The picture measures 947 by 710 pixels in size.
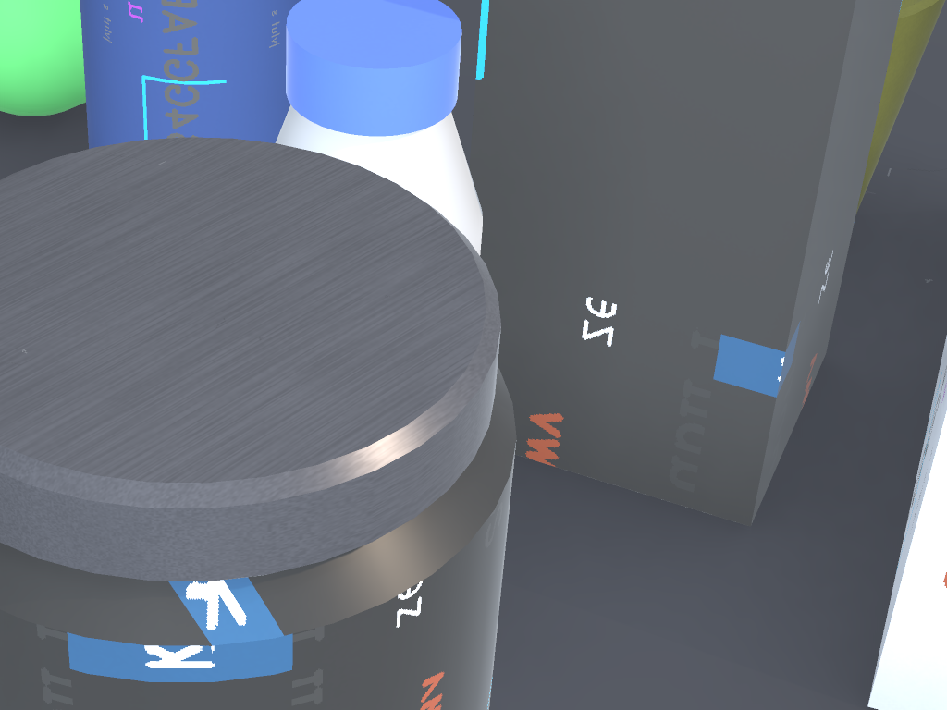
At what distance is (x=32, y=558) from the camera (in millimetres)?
232

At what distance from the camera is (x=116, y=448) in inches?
8.87

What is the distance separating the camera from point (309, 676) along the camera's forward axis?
0.238 metres

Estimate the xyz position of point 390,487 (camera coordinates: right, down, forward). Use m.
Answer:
(-0.010, 0.015, 0.232)

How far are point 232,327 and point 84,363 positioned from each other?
0.061ft

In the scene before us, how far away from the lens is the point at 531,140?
40.2 centimetres

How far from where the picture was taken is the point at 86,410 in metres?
0.230

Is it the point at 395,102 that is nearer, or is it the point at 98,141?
the point at 395,102

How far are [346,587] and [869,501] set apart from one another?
0.235m

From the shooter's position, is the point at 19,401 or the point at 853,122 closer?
the point at 19,401

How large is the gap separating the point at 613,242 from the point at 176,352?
18.2cm

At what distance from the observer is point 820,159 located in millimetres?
380

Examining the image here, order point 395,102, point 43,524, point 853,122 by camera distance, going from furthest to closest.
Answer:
point 853,122
point 395,102
point 43,524

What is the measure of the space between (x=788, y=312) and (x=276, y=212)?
164 mm

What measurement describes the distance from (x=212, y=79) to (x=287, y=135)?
108mm

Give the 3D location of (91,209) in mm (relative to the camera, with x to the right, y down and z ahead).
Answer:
(-50, -19, 263)

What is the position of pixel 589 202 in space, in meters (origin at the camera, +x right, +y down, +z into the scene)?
(0.023, -0.031, 0.405)

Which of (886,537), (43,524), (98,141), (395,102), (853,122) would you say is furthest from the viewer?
(98,141)

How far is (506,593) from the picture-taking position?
41.7 cm

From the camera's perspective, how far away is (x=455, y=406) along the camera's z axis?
0.237 m

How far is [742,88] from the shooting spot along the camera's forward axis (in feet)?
1.241

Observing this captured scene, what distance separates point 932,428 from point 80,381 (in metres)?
0.230

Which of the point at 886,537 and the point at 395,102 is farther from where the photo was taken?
the point at 886,537
